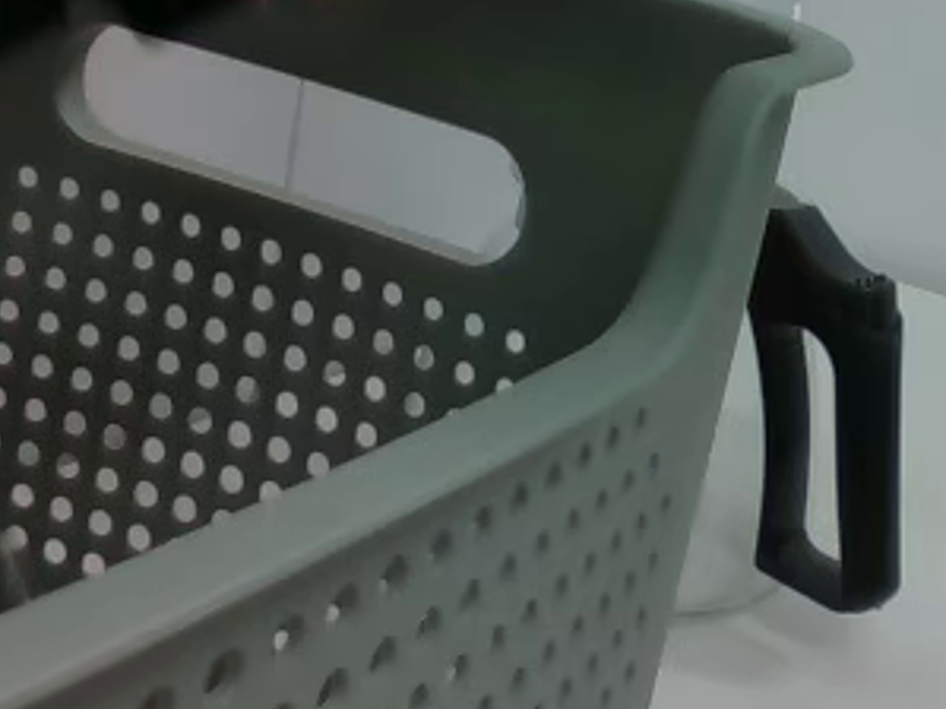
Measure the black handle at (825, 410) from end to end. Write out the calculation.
Physical span ≈ 10.6 cm
Edge pixels: (825, 219), (825, 606)
Apparent span = 606 - 219 = 387 px
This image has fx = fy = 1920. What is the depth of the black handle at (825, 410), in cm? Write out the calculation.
Distance from the camera = focal length * physical span / apparent span = 1920 * 10.6 / 387 = 52.6 cm
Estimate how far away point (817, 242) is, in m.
0.516
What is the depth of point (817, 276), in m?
0.509
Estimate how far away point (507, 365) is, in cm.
37.9
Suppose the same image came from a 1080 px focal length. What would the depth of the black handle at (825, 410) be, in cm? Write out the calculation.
Distance from the camera = focal length * physical span / apparent span = 1080 * 10.6 / 387 = 29.6 cm
